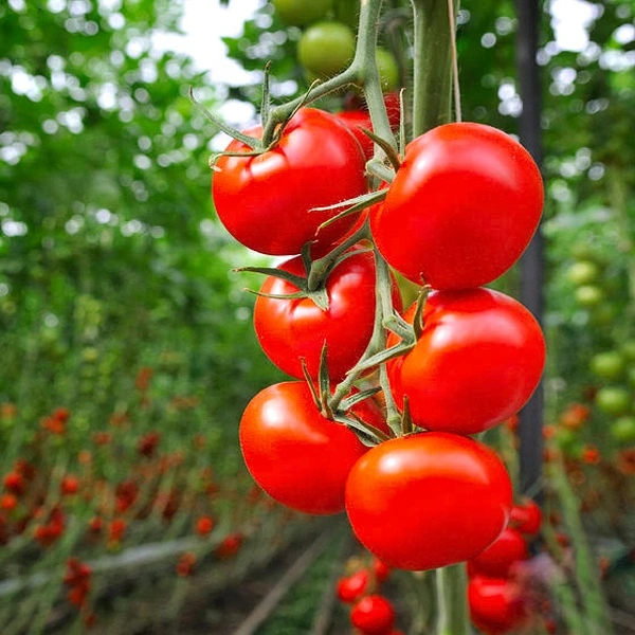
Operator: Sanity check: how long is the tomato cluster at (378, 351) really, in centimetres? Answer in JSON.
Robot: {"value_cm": 20.6}
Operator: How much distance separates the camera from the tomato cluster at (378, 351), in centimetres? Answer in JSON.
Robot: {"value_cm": 48.1}
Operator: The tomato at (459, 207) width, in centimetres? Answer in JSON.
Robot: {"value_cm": 7.5}
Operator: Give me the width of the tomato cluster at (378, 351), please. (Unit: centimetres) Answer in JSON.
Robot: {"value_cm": 12.2}
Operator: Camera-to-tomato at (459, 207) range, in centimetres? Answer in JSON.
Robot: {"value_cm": 46.0}
